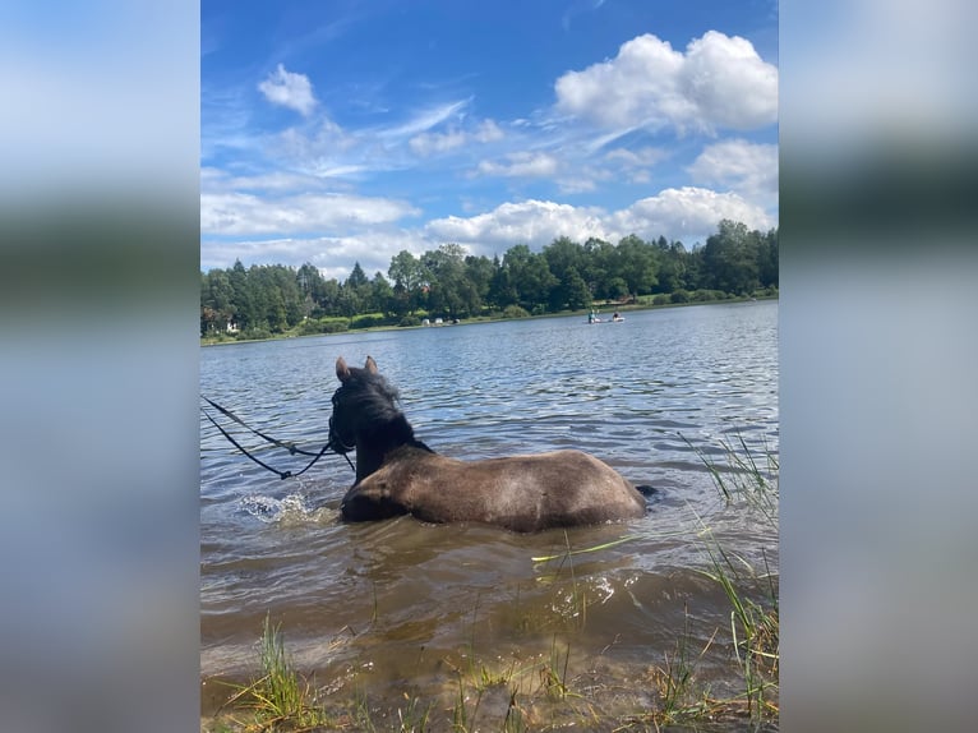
distance from the horse in water at (462,482) to the lead rope at (271,441) (m):
1.15
